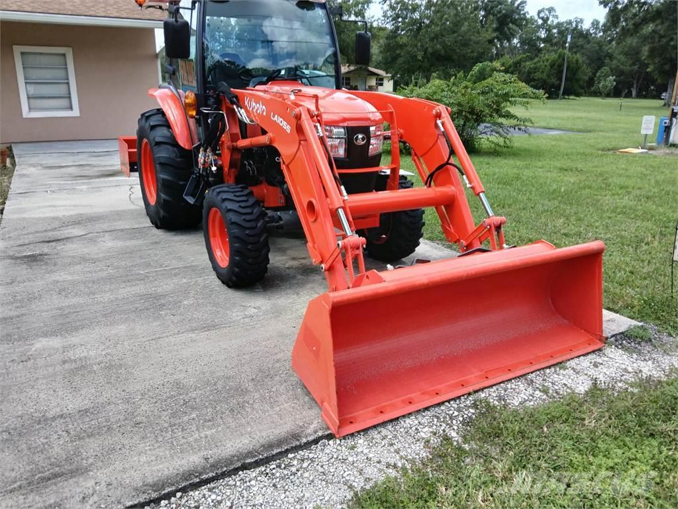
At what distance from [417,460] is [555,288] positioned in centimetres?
174

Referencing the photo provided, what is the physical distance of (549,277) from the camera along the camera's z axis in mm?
3660

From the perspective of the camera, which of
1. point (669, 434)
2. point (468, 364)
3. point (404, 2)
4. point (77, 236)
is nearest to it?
point (669, 434)

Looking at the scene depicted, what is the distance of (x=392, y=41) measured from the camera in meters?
48.2

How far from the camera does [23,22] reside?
12195mm

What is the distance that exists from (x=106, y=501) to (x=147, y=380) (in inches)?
37.1

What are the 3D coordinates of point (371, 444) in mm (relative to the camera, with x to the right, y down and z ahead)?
(159, 940, 2680)

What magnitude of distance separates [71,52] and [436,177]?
39.7ft

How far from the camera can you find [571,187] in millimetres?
8344

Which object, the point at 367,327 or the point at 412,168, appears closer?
the point at 367,327

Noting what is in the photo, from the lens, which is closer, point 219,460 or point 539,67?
point 219,460

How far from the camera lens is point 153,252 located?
5.41 metres

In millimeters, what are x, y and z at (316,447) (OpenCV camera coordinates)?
(-112, 948, 2656)

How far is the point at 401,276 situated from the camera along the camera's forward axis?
2959 millimetres

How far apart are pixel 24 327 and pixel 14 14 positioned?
10488 millimetres

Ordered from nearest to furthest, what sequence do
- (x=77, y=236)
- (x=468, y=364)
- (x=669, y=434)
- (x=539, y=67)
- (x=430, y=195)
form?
(x=669, y=434), (x=468, y=364), (x=430, y=195), (x=77, y=236), (x=539, y=67)

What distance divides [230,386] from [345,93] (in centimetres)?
256

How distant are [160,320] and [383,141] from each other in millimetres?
2209

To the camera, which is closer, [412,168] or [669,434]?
[669,434]

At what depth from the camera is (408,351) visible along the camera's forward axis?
316cm

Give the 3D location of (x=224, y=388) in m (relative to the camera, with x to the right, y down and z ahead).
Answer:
(-0.66, 0.77, 3.11)

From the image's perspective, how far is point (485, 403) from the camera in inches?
116

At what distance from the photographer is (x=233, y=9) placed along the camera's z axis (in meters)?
4.73
